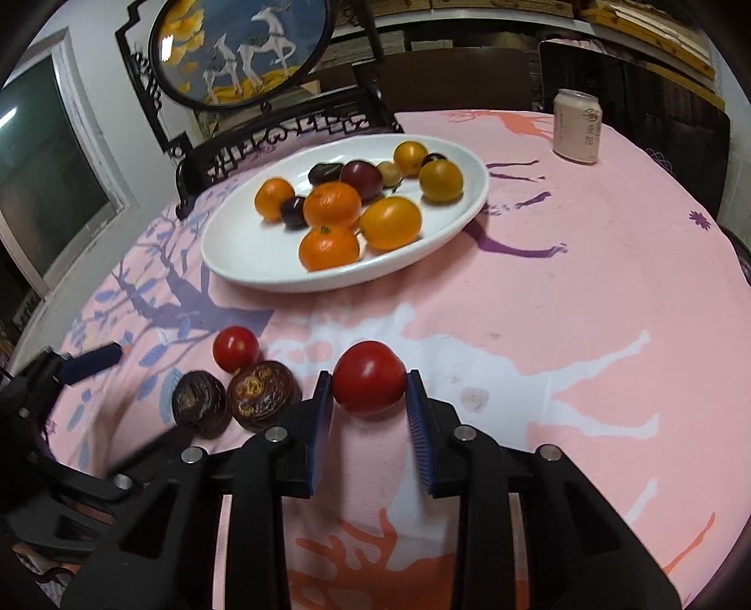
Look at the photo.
Between the pale drink can and the white plate, the one that lies farther from the camera is the pale drink can.
A gripper closing on the red tomato needs an opening of about 3.2 cm.
The pink tablecloth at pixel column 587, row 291 has a depth from the camera of 14.3 cm.
The range from the camera to the red tomato is 11.2 cm.
